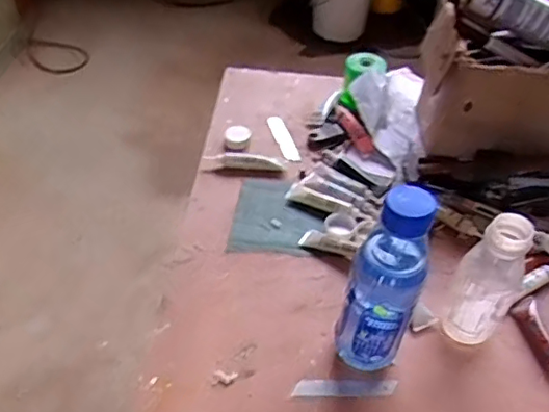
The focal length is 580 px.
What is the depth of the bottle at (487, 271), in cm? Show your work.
Edge pixels: (524, 216), (454, 342)
Actual size ≈ 14.2 cm
Size in pixels = √((524 − 454)² + (342 − 216)²) = 144 px
Distance = focal length × actual size ÷ size in pixels = 580 × 14.2 ÷ 144 = 57.2 cm
